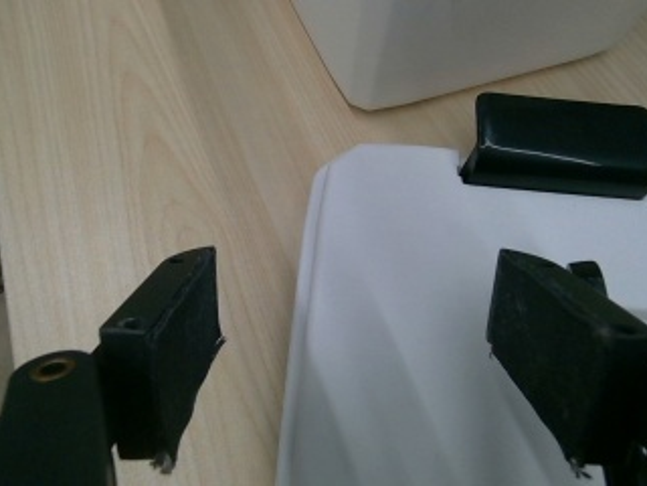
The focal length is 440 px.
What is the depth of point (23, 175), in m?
0.197
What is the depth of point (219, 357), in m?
0.165
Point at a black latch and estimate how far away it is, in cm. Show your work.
Pixel: (563, 142)
Edge pixels: (558, 191), (566, 100)
Size in the image = sqrt((566 - 558)^2 + (191 - 100)^2) = 91 px
Real size: about 3.4 cm
Distance = focal length * real size / size in the image = 440 * 3.4 / 91 = 16.4 cm
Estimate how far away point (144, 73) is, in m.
0.224
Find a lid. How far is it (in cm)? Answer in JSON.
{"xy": [429, 304], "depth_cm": 14.7}
